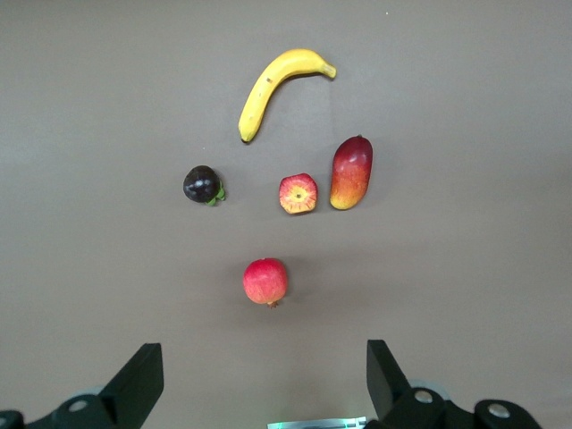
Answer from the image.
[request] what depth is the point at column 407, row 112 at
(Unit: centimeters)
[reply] 58.1 centimeters
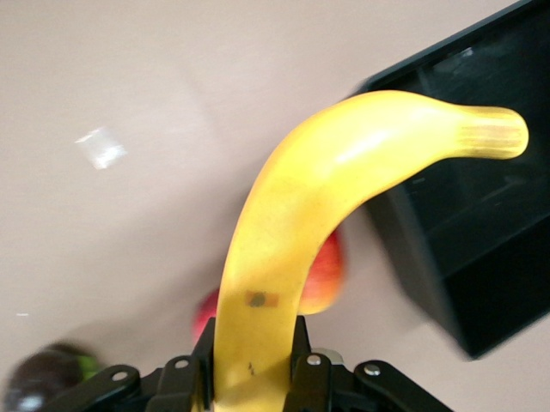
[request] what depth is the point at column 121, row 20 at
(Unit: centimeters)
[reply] 27.4 centimeters
